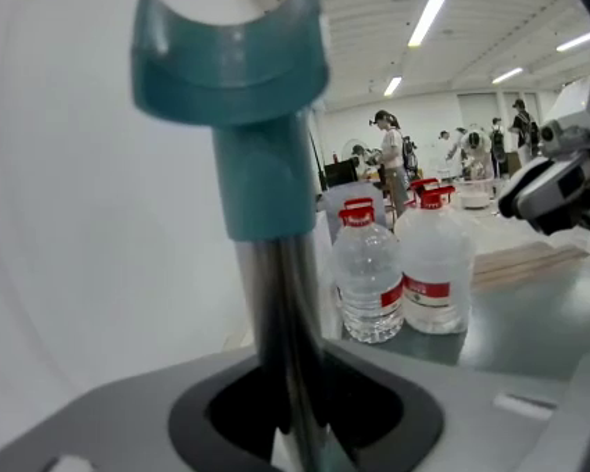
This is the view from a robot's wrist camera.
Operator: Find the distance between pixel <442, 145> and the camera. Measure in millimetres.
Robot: 4747 millimetres.
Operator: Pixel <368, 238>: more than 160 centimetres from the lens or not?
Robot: No.
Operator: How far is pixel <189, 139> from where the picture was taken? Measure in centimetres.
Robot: 42.6 centimetres.
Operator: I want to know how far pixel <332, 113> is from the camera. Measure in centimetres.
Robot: 512.5 centimetres.
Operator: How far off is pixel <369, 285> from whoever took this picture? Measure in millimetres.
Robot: 667 millimetres.
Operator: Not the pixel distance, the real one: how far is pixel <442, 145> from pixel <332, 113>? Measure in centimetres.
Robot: 309.5 centimetres.
